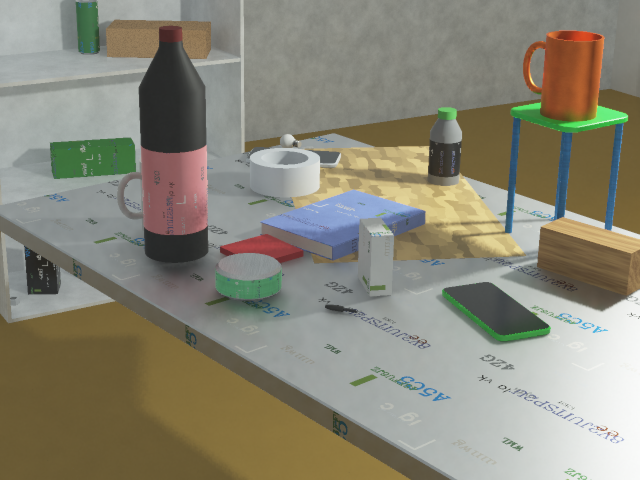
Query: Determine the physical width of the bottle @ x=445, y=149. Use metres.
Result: Measured across, the bottle @ x=445, y=149 comes to 0.05 m.
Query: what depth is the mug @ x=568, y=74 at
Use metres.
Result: Along the camera's viewing axis, the mug @ x=568, y=74 is 1.60 m out.
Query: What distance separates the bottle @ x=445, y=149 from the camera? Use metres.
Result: By my estimate, the bottle @ x=445, y=149 is 1.92 m from the camera.
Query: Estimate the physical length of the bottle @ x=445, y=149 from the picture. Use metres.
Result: The length of the bottle @ x=445, y=149 is about 0.13 m.
